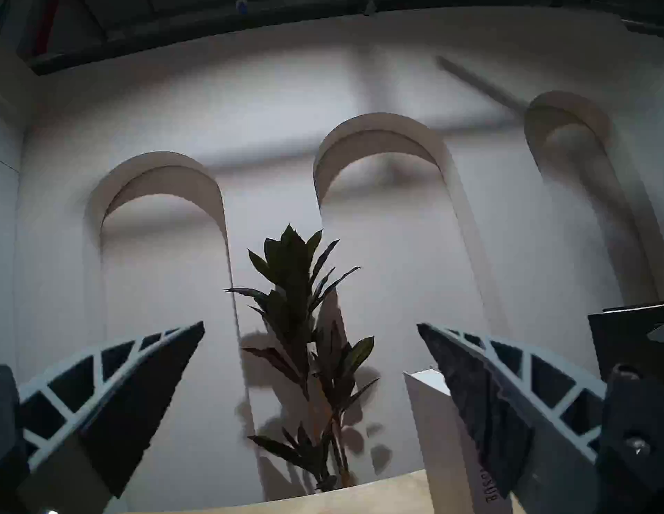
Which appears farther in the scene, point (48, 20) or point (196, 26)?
point (48, 20)

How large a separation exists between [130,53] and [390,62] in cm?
170.9

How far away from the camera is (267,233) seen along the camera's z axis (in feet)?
5.546

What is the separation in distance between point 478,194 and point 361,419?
4.240 feet

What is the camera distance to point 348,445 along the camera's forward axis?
4.955ft

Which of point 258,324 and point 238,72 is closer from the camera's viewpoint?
point 258,324

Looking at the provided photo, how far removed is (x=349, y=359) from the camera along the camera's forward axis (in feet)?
5.049

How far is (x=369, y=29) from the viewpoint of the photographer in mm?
2012

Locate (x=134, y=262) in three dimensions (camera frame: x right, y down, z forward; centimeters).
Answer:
(-111.2, 4.1, 180.6)

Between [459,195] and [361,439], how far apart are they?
4.431 ft

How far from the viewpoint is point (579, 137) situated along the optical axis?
84.08 inches

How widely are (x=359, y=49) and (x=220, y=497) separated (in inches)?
104.07

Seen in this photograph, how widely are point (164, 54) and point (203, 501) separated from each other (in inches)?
101.95

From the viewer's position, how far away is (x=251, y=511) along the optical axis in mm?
643

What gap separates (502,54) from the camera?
202.6 cm

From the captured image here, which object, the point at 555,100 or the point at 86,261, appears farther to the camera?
the point at 555,100

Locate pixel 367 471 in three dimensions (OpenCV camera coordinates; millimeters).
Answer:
(163, 976, 1489)

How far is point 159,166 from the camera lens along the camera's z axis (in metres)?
1.914

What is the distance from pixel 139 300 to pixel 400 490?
165.6cm

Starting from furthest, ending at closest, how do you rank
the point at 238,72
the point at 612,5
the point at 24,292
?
1. the point at 612,5
2. the point at 238,72
3. the point at 24,292

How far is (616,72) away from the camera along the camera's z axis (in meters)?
2.069

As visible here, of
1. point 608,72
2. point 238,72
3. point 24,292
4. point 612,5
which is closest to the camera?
point 24,292

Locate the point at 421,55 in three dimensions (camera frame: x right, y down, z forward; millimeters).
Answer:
(575, -1269, 1984)
